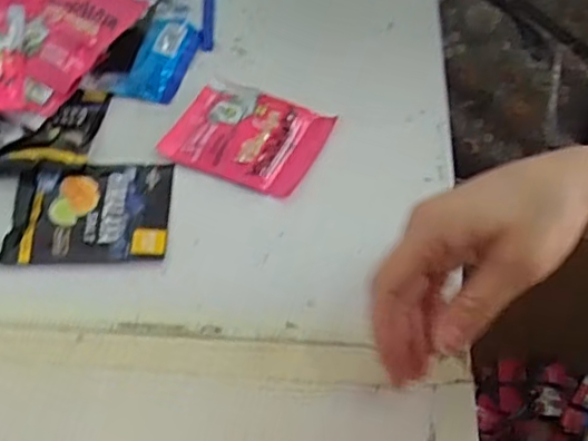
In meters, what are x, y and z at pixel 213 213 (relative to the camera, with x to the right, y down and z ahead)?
(-0.054, -0.005, 0.493)

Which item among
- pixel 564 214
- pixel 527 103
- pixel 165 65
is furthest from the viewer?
pixel 527 103

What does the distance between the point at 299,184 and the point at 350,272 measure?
7.4cm

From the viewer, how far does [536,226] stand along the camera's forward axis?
0.340 metres

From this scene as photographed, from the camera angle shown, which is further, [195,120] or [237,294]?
[195,120]

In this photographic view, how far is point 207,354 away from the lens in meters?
0.427

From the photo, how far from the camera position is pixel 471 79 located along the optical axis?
81.0cm

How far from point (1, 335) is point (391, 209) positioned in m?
0.260

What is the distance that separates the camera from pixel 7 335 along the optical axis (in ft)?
1.426

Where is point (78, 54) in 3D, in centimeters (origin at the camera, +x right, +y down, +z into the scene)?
(-16.4, -12.6, 55.5)

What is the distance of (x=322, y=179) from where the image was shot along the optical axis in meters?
0.498

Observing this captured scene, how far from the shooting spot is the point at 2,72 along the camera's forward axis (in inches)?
21.35

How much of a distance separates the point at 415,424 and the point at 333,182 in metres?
0.173

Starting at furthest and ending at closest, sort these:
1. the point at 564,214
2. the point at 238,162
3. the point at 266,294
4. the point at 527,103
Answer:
1. the point at 527,103
2. the point at 238,162
3. the point at 266,294
4. the point at 564,214

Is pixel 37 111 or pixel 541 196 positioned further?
pixel 37 111

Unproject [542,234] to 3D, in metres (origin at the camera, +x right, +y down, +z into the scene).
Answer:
(0.115, 0.006, 0.342)

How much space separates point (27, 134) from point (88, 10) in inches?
4.94

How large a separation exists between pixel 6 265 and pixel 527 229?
319 mm

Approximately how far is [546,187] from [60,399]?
28.0 centimetres

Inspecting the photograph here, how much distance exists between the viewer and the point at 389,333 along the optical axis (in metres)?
0.369

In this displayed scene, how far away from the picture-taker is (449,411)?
1.328 feet

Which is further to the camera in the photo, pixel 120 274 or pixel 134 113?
pixel 134 113

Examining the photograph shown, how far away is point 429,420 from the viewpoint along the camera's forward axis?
1.315 ft
